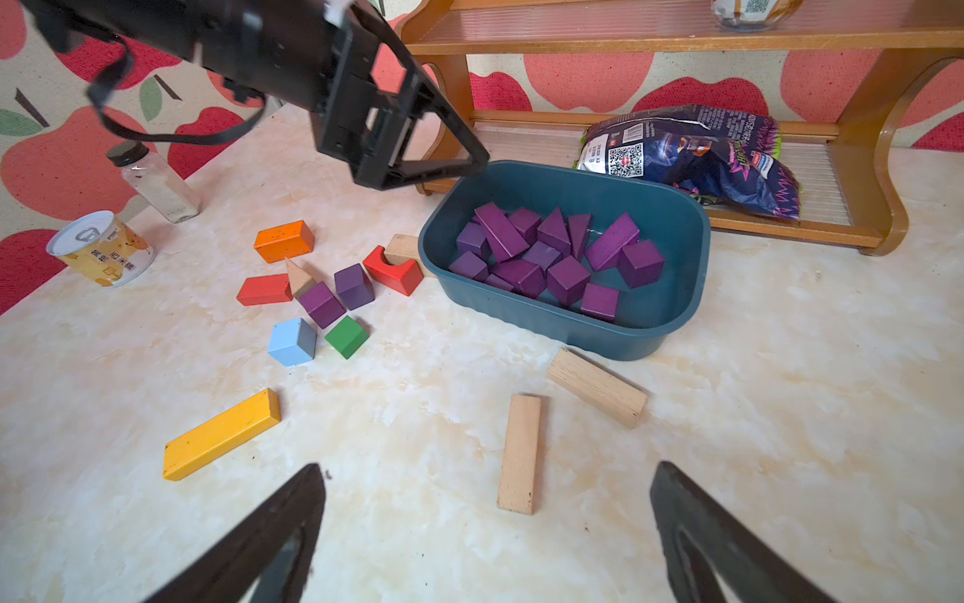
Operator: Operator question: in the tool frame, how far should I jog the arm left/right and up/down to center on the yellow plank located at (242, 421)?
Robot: It's 21.5 cm to the left and 14.2 cm down.
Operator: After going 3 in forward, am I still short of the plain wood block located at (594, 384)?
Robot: Yep.
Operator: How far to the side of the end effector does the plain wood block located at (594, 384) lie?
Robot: About 8.7 cm to the right.
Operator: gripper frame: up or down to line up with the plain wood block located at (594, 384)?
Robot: Move down.
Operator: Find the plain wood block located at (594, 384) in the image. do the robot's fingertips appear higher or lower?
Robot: In the image, the robot's fingertips appear lower than the plain wood block located at (594, 384).
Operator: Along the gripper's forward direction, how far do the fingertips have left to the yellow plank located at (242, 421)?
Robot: Around 15.3 cm to go.
